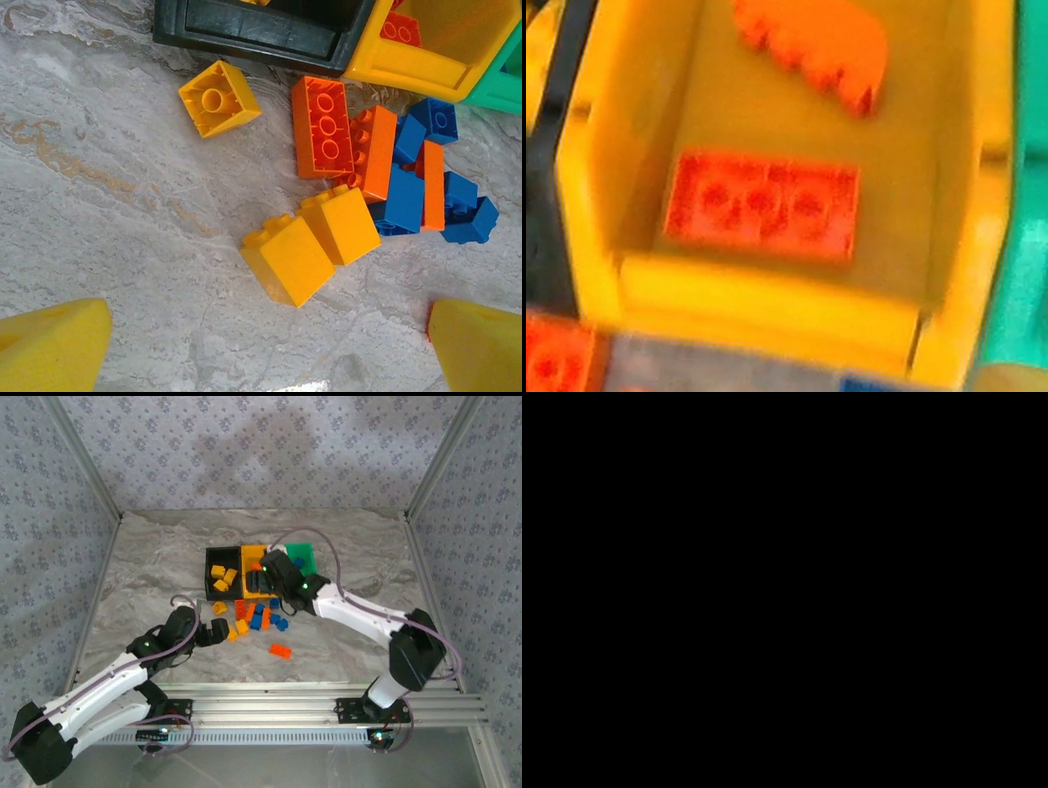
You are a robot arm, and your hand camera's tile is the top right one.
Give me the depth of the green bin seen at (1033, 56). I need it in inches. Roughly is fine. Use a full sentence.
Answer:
In camera coordinates, the green bin seen at (1033, 56) has a depth of 8 inches.
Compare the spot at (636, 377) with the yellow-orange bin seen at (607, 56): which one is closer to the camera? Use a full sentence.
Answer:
Checking the spot at (636, 377) against the yellow-orange bin seen at (607, 56), the one with less depth is the yellow-orange bin seen at (607, 56).
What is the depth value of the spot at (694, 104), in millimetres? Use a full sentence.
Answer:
The distance between the lens and the spot at (694, 104) is 285 millimetres.
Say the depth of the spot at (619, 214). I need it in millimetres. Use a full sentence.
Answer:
The spot at (619, 214) lies at roughly 232 millimetres from the camera.
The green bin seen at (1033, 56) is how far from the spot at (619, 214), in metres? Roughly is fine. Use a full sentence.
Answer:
The spot at (619, 214) and the green bin seen at (1033, 56) are 0.13 metres apart.
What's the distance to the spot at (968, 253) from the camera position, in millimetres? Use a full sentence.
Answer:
The camera is separated from the spot at (968, 253) by 195 millimetres.
